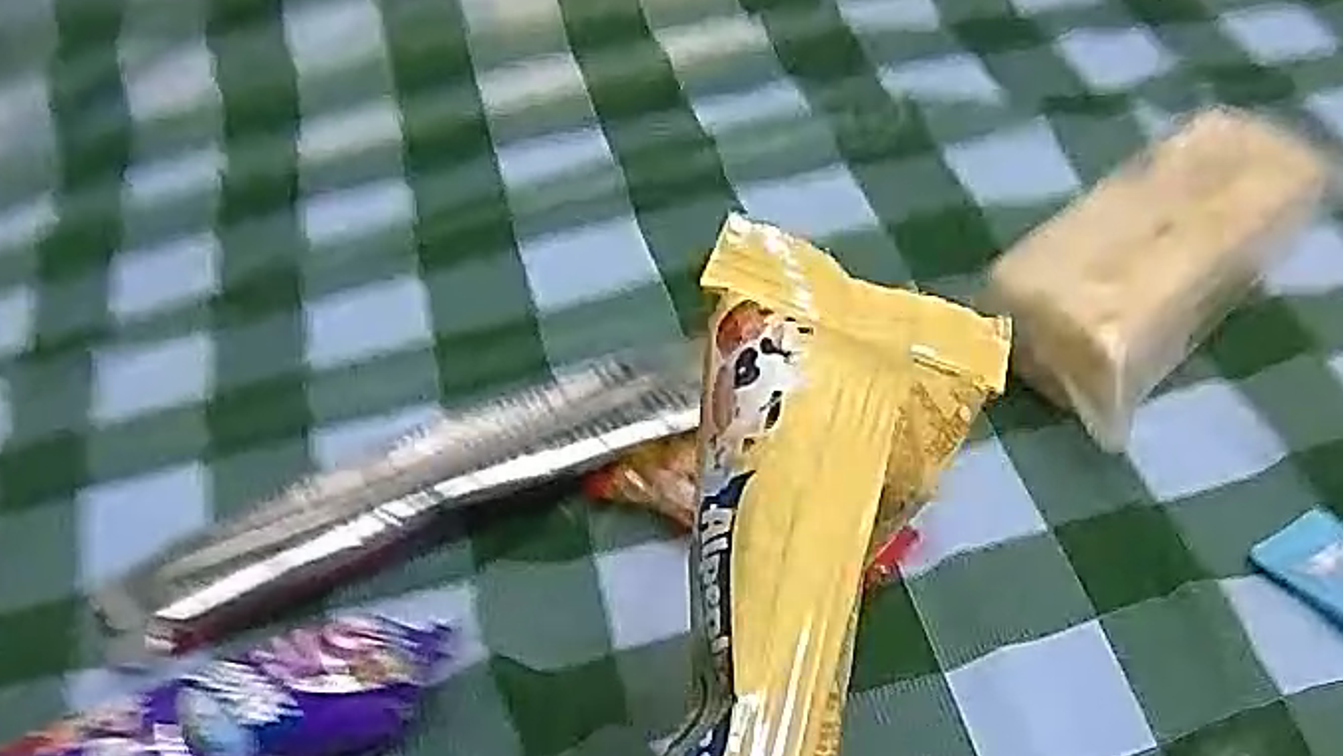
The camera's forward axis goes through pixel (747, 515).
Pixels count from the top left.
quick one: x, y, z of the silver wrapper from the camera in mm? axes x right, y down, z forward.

[-67, 8, 323]

